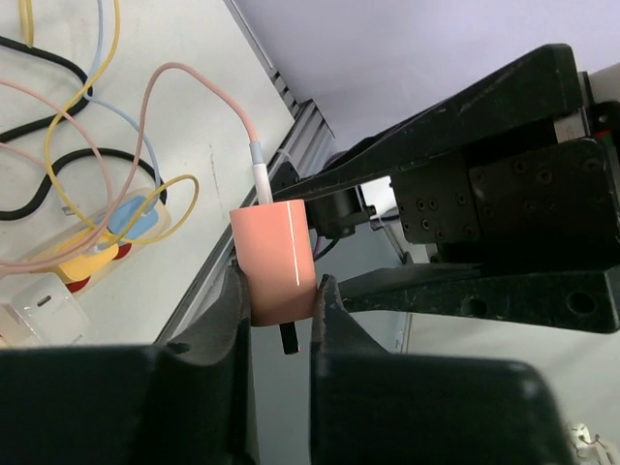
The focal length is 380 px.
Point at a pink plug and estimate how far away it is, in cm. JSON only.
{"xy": [276, 257], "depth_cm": 13.1}
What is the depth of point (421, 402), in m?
0.031
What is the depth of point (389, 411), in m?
0.038
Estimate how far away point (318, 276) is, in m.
0.641
